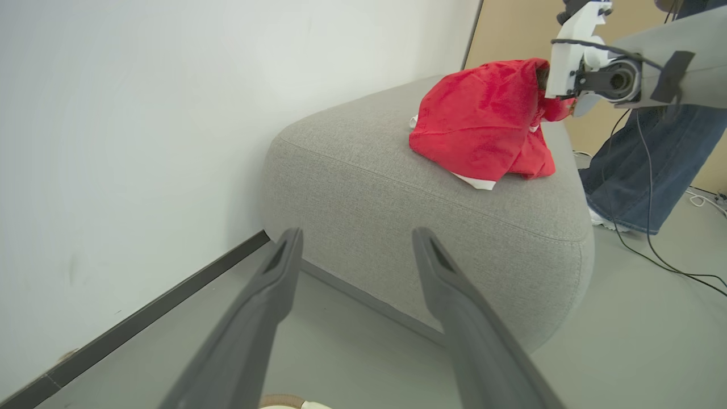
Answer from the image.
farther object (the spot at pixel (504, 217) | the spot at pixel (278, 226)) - The spot at pixel (278, 226)
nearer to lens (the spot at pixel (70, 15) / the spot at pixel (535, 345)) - The spot at pixel (70, 15)
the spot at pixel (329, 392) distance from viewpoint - 45 cm
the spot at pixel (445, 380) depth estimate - 49 cm
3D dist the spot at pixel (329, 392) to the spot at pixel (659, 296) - 95 cm
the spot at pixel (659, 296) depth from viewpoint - 75 cm
